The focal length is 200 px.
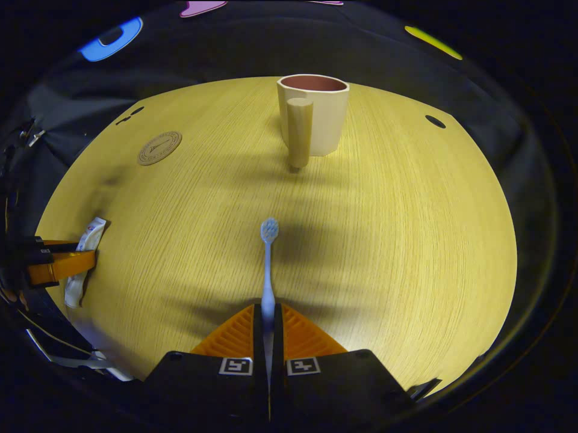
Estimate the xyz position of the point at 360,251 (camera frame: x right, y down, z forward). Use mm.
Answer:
(67, 35, 168)

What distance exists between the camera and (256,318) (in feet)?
0.362

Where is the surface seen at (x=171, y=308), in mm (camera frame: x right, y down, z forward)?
(-109, 100, 140)

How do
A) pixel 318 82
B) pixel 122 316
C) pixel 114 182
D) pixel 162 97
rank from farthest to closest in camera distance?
pixel 162 97
pixel 114 182
pixel 318 82
pixel 122 316

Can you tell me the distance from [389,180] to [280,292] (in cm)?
18.5

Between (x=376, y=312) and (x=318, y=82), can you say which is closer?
(x=376, y=312)

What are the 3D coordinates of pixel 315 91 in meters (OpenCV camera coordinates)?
(0.030, -0.133, 0.145)

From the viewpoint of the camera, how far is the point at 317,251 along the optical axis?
0.169 meters

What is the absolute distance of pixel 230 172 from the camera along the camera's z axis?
0.219 meters

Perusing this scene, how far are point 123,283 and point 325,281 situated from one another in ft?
0.724

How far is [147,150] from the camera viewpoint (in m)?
0.261

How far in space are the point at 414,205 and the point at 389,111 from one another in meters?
0.258

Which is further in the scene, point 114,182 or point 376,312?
point 114,182

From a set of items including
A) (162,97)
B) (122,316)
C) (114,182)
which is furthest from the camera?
(162,97)

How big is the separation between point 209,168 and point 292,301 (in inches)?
7.81

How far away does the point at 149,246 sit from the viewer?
0.172 metres

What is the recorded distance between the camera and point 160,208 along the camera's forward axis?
196mm

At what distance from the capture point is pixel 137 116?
0.364 m

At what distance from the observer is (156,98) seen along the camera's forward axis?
42.8 cm

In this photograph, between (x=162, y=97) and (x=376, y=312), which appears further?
(x=162, y=97)

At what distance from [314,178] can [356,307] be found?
15.3 centimetres

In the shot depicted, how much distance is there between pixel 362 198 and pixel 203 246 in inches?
6.74

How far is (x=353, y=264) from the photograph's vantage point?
6.37 inches
